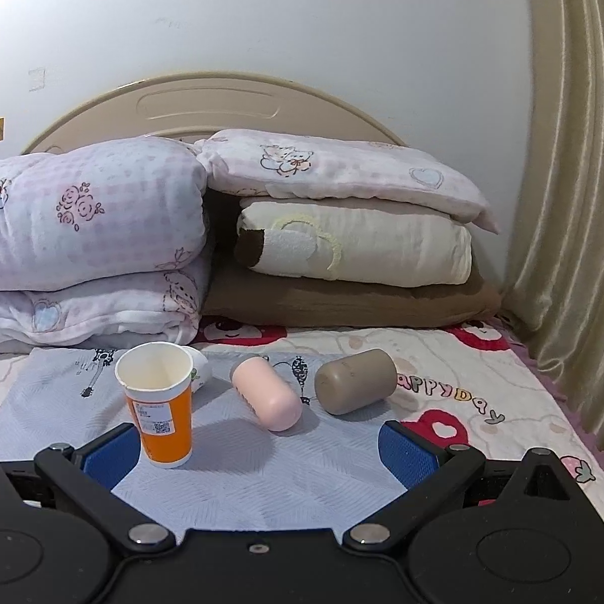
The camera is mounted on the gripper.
The width across the pink cup at <268, 394> works out to 6.1 centimeters.
Between the brown cup at <355, 387> and the pink cup at <268, 394>, the distance is 11.8 centimeters.
The scene depth at the brown cup at <355, 387> is 48.9 centimeters.
